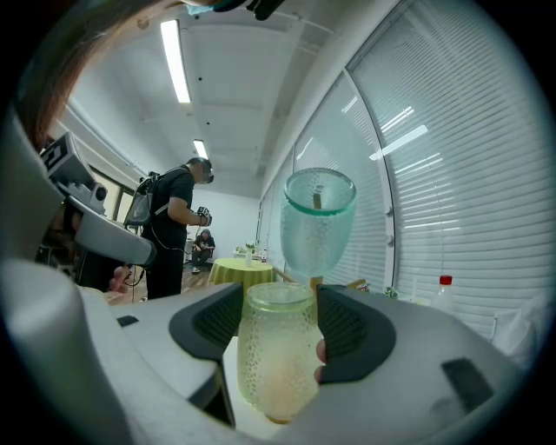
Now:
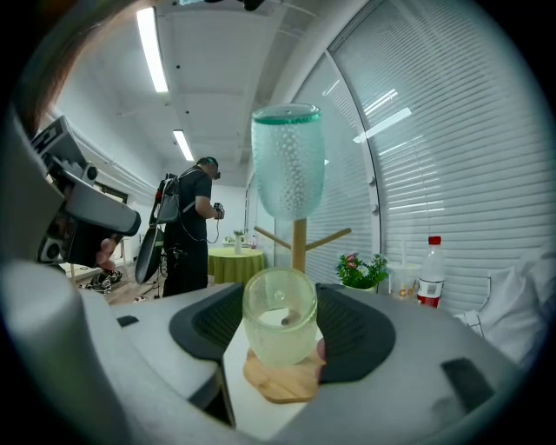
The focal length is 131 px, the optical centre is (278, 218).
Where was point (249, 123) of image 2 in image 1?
[267, 138]
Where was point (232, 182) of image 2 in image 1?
[247, 193]
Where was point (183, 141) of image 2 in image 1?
[203, 151]
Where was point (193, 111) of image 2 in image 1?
[213, 123]
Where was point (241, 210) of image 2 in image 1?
[253, 222]
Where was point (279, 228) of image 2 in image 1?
hidden
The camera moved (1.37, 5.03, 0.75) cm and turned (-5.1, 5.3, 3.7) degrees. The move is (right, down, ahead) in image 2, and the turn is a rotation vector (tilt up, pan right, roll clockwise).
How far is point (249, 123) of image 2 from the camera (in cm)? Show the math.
Match in image 1: (267, 138)
Lens distortion: too large to triangulate
Estimated depth ~ 257.1 cm
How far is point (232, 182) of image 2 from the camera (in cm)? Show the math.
Match in image 1: (247, 193)
Lens distortion: small
Without the rotation = (247, 193) rotated by (5.1, -5.3, -3.7) degrees = (231, 182)
Disparity in x = 231 - 232 = -1 px, too small to triangulate
Estimated depth ~ 405.6 cm
